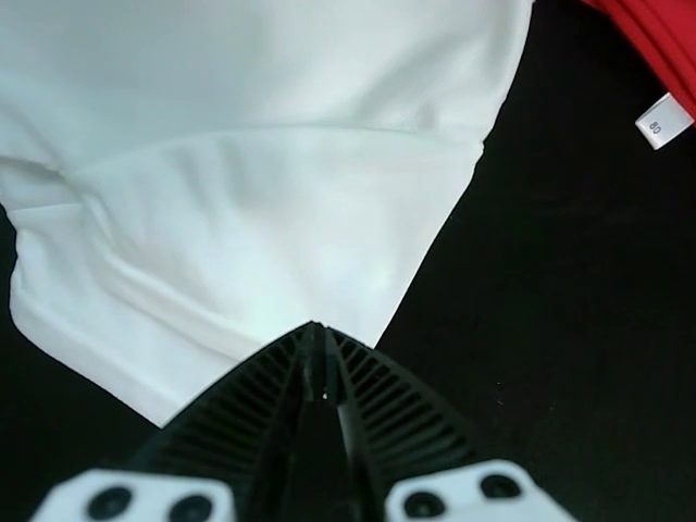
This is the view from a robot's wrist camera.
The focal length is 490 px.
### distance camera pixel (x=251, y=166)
Around 185 mm.

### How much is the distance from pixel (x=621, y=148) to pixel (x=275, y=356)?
Around 154 mm.

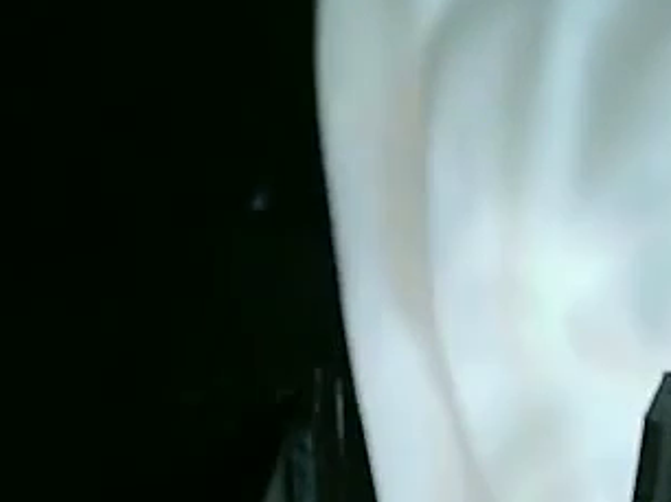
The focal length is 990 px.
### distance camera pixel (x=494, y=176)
Around 130 mm.

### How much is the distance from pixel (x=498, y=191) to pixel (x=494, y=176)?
Around 2 mm.

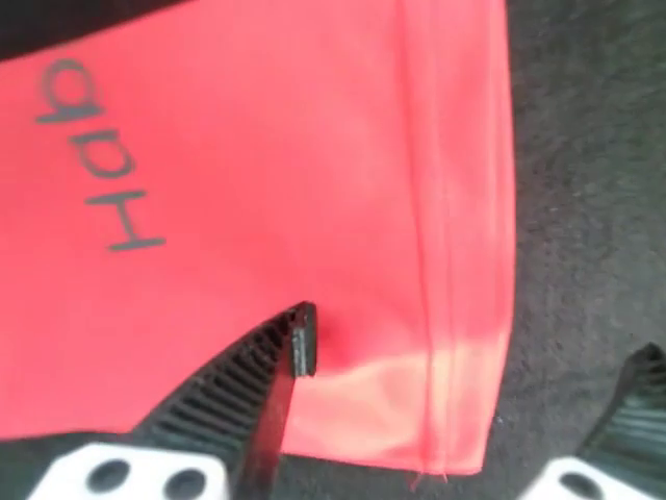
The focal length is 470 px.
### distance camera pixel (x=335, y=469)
Around 178 mm.

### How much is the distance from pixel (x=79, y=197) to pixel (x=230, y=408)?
Around 88 mm.

